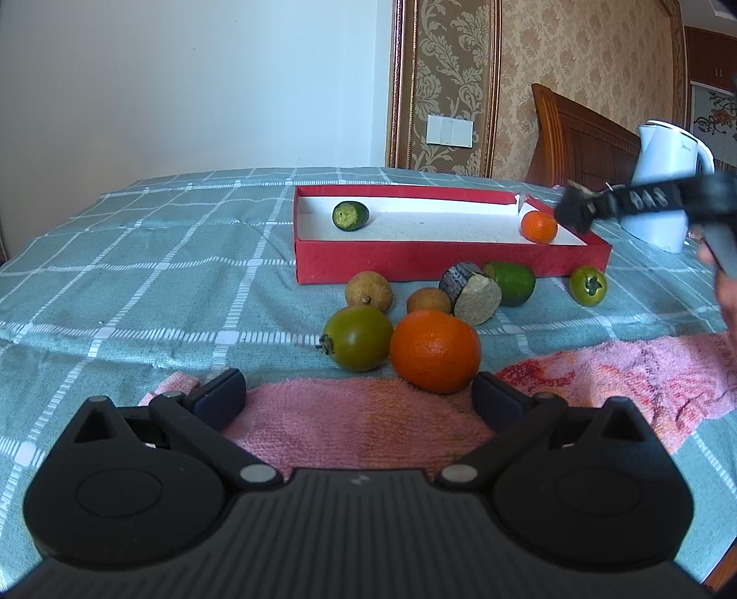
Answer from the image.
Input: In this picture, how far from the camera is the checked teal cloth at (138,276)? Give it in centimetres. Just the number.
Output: 24.8
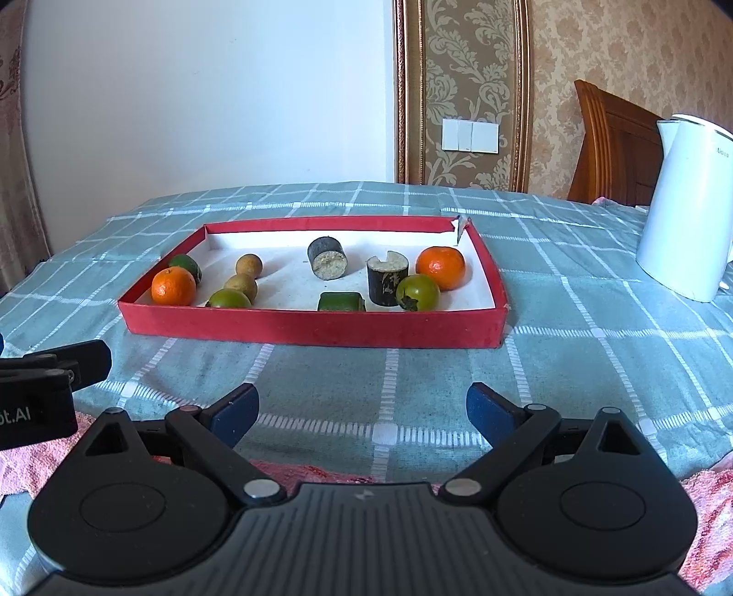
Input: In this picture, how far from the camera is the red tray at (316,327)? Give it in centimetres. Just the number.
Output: 23.1
